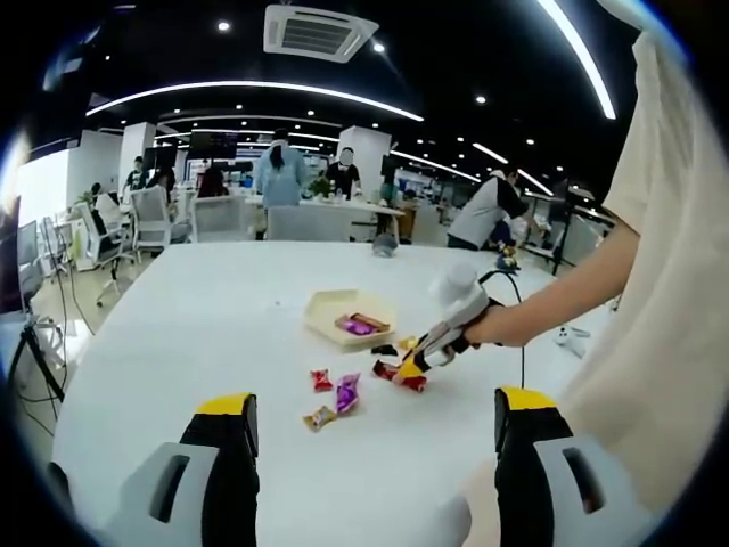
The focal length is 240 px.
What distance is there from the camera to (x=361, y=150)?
5.028 meters

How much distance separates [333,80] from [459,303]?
4.405 metres

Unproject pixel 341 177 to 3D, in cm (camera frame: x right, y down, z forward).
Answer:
(-50.1, -171.4, 374.8)

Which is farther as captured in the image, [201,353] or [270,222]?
[270,222]

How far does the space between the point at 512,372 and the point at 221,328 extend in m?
0.628

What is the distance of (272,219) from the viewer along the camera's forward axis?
3.621ft

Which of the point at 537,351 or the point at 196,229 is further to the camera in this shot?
the point at 196,229

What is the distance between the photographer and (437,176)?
5.551m

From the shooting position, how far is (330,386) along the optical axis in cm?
34.9

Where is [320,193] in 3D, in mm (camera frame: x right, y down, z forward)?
(-705, -1213, 3167)

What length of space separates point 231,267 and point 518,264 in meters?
1.748

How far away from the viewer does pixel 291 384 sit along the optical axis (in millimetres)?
342

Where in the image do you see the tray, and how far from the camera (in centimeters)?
[329,307], 57.8 centimeters

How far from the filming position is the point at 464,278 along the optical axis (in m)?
0.289

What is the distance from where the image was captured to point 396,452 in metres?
0.258

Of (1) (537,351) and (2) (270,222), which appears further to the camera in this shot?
(2) (270,222)

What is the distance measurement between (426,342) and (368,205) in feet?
11.062

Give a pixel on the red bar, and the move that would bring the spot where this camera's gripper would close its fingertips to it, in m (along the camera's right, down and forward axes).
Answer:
(414, 383), offset (0.075, 0.125, 0.256)

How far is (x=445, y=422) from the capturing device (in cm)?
31.4
